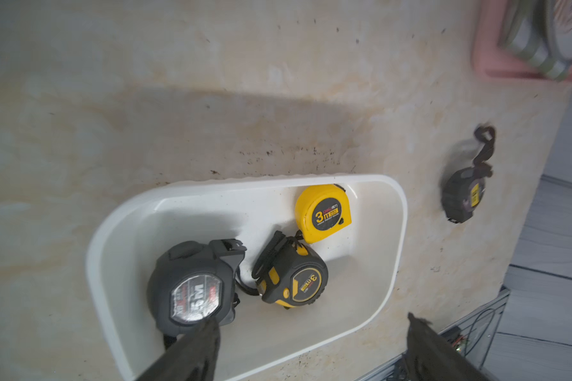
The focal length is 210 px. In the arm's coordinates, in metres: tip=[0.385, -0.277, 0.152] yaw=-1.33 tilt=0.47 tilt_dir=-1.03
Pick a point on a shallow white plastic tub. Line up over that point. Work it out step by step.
Shallow white plastic tub: at (240, 209)
Spot straight below the gripper: (244, 214)
Gap right in the picture ≈ -0.003 m
Gap up in the picture ≈ 0.005 m
Picture right, in the arm's axes = (cos(yaw), sin(yaw)) = (cos(-1.33), sin(-1.33)) = (0.238, -0.971)
Picture up, in the arm's axes = (-sin(yaw), cos(yaw)) = (0.971, 0.238)
Move = gap right · picture right + gap up · picture up = -0.003 · (0.238, -0.971) + 0.005 · (0.971, 0.238) = (0.004, 0.004) m
New position = tip + move = (0.385, -0.277) + (0.004, 0.004) = (0.389, -0.273) m
Length of the move = √(0.004² + 0.004²) = 0.006 m
Lined up to begin with (within 0.02 m)? 0.006 < 0.02, so yes
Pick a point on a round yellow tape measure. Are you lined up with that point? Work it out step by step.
Round yellow tape measure: at (323, 205)
Spot straight below the gripper: (244, 214)
Gap right in the picture ≈ 0.072 m
Gap up in the picture ≈ 0.007 m
Picture right, in the arm's axes = (cos(yaw), sin(yaw)) = (cos(-1.33), sin(-1.33)) = (0.238, -0.971)
Picture up, in the arm's axes = (-sin(yaw), cos(yaw)) = (0.971, 0.238)
Move = gap right · picture right + gap up · picture up = 0.072 · (0.238, -0.971) + 0.007 · (0.971, 0.238) = (0.024, -0.068) m
New position = tip + move = (0.385, -0.277) + (0.024, -0.068) = (0.409, -0.345) m
Length of the move = √(0.024² + (-0.068)²) = 0.072 m
Lined up (within 0.02 m)? 0.072 ≥ 0.02, so no
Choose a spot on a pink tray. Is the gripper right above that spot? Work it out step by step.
Pink tray: at (496, 64)
Spot straight below the gripper: (244, 214)
Gap right in the picture ≈ 0.331 m
Gap up in the picture ≈ 0.147 m
Picture right, in the arm's axes = (cos(yaw), sin(yaw)) = (cos(-1.33), sin(-1.33)) = (0.238, -0.971)
Picture up, in the arm's axes = (-sin(yaw), cos(yaw)) = (0.971, 0.238)
Move = gap right · picture right + gap up · picture up = 0.331 · (0.238, -0.971) + 0.147 · (0.971, 0.238) = (0.222, -0.286) m
New position = tip + move = (0.385, -0.277) + (0.222, -0.286) = (0.607, -0.563) m
Length of the move = √(0.222² + (-0.286)²) = 0.362 m
Lined up (within 0.02 m)? 0.362 ≥ 0.02, so no
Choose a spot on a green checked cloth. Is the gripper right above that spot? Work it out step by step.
Green checked cloth: at (521, 40)
Spot straight below the gripper: (244, 214)
Gap right in the picture ≈ 0.339 m
Gap up in the picture ≈ 0.169 m
Picture right, in the arm's axes = (cos(yaw), sin(yaw)) = (cos(-1.33), sin(-1.33)) = (0.238, -0.971)
Picture up, in the arm's axes = (-sin(yaw), cos(yaw)) = (0.971, 0.238)
Move = gap right · picture right + gap up · picture up = 0.339 · (0.238, -0.971) + 0.169 · (0.971, 0.238) = (0.245, -0.289) m
New position = tip + move = (0.385, -0.277) + (0.245, -0.289) = (0.630, -0.566) m
Length of the move = √(0.245² + (-0.289)²) = 0.379 m
Lined up (within 0.02 m)? 0.379 ≥ 0.02, so no
